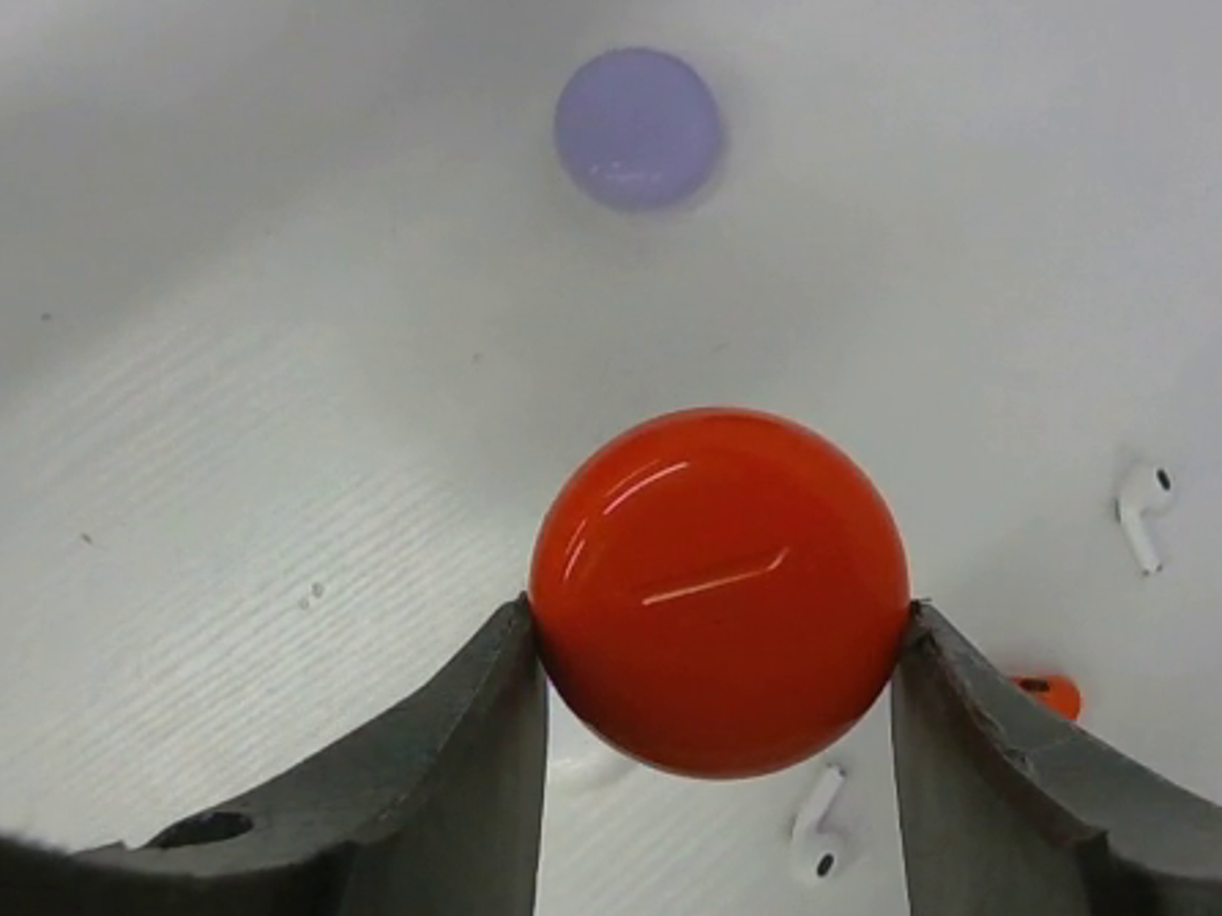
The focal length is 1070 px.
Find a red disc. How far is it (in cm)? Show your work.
Pixel: (720, 589)
Opposite edges: (531, 593), (908, 593)
Span in the image = 908 − 531 = 377 px
Real span ≈ 4.7 cm
Depth = focal length × real span ÷ span in the image = 1070 × 4.7 ÷ 377 = 13.3 cm
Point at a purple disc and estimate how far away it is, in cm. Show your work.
Pixel: (635, 124)
Opposite edges: (556, 128), (720, 128)
Span in the image = 720 − 556 = 164 px
Real span ≈ 4.8 cm
Depth = focal length × real span ÷ span in the image = 1070 × 4.8 ÷ 164 = 31.3 cm
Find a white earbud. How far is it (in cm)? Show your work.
Pixel: (1144, 493)
Opposite edges: (1134, 554), (1150, 465)
Span in the image = √((1150 − 1134)² + (554 − 465)²) = 90 px
Real span ≈ 2.6 cm
Depth = focal length × real span ÷ span in the image = 1070 × 2.6 ÷ 90 = 30.9 cm
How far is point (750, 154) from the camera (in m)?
0.330
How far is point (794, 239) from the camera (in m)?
0.326
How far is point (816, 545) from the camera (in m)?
0.130
